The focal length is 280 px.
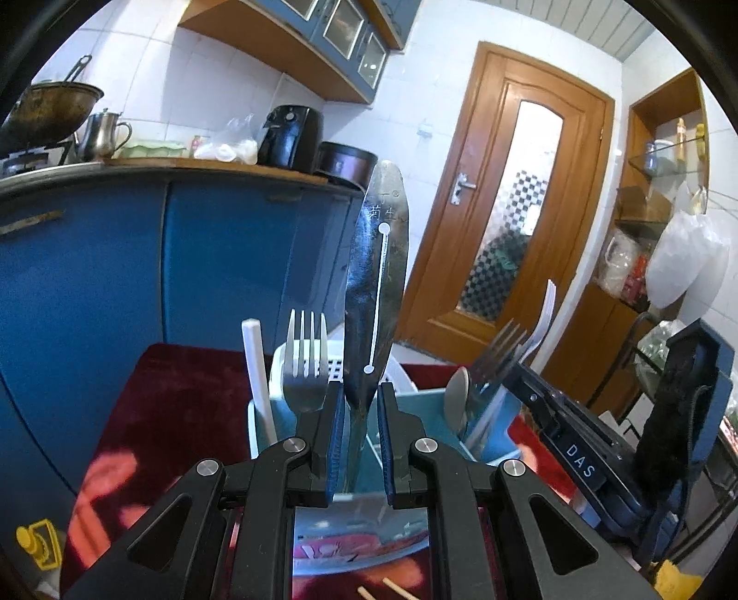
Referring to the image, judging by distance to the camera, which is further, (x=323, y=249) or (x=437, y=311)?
(x=437, y=311)

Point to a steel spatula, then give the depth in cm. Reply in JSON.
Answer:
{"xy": [376, 277], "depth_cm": 10.3}

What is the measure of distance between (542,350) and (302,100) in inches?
75.65

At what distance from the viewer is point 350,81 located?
3.284ft

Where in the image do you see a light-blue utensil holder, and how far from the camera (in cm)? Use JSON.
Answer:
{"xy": [429, 409], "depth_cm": 17.7}

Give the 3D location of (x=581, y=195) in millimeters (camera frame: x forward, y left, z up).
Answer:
(1081, -1161, 642)

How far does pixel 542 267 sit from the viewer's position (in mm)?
1291

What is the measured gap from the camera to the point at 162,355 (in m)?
0.313

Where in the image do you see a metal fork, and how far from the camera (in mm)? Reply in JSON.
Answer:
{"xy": [305, 360], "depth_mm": 143}

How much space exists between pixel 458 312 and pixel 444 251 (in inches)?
13.88

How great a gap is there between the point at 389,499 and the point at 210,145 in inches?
39.03

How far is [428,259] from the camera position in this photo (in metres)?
1.499

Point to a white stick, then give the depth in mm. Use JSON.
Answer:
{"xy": [256, 369], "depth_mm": 120}

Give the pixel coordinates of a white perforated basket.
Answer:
[339, 365]

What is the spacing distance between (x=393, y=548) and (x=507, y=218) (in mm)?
1512

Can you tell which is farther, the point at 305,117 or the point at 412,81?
the point at 412,81

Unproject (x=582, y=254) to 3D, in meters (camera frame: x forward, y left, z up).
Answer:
(1.176, -1.183, 0.331)

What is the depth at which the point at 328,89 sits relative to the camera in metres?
1.140

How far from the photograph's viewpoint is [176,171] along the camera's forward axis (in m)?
0.357

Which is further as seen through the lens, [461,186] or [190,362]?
[461,186]

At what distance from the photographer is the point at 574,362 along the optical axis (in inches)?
42.14

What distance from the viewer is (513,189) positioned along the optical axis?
1.229m
